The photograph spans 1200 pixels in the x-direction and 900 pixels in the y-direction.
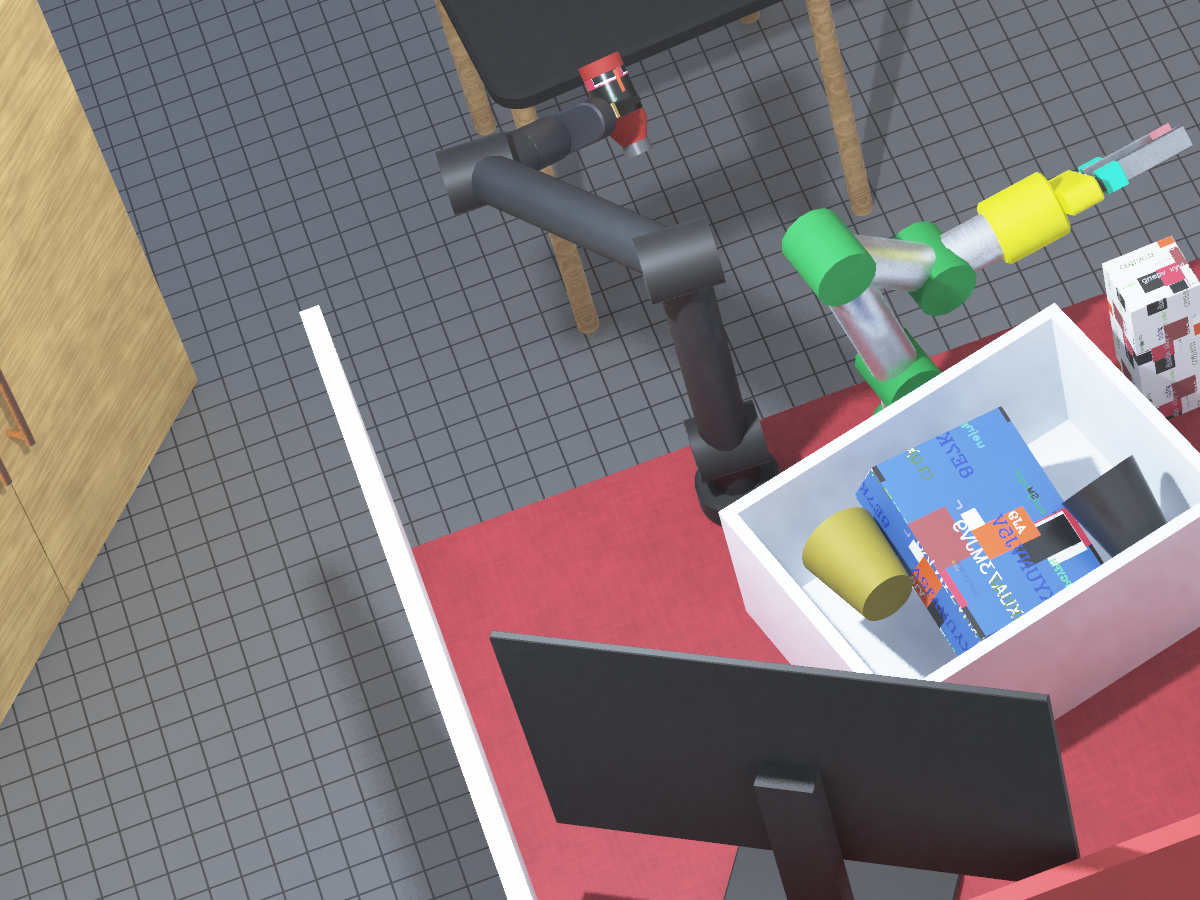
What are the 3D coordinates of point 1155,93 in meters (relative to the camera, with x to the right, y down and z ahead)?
(0.708, -0.455, 5.635)

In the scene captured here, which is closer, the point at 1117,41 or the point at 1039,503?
the point at 1039,503

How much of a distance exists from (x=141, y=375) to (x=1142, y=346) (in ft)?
5.21

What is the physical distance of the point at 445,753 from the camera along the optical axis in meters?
5.23

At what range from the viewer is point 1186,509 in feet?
14.14

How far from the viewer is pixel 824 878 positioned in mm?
4068

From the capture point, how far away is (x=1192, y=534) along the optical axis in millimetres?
4196

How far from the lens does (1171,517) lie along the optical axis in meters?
4.37

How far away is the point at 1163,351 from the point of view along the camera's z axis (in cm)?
438.2

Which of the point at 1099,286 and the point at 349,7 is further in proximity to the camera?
the point at 349,7

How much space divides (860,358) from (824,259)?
240mm

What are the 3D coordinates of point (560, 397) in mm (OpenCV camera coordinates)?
(-49, -66, 5520)

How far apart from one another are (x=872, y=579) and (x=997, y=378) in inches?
11.46

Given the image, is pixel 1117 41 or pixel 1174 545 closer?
pixel 1174 545

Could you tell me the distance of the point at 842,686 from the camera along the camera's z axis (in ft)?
12.59

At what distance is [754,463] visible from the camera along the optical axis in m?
4.42

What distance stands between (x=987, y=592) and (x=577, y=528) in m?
0.51

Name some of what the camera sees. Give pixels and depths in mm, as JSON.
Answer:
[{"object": "cup", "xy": [1117, 508], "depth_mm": 4219}, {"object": "box", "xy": [977, 527], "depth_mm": 4242}]
